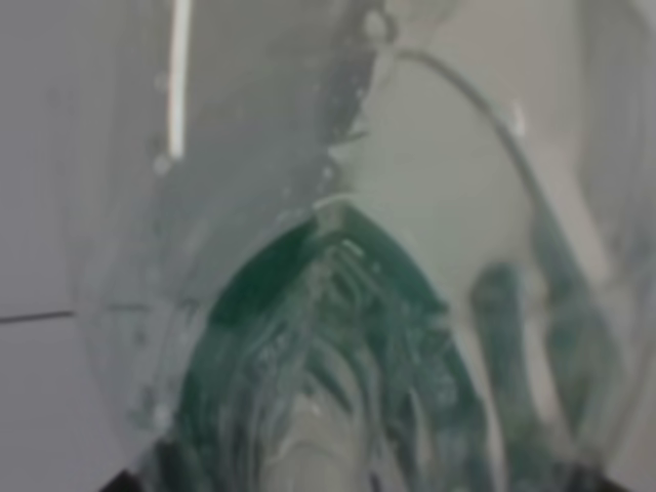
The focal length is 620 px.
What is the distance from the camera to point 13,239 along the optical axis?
0.345 m

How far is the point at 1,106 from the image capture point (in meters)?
0.322

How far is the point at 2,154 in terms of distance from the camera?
0.330 m

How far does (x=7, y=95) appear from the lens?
322mm

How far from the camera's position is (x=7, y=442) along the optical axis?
374 millimetres

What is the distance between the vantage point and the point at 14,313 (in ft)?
1.165

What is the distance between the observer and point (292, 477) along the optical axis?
76mm
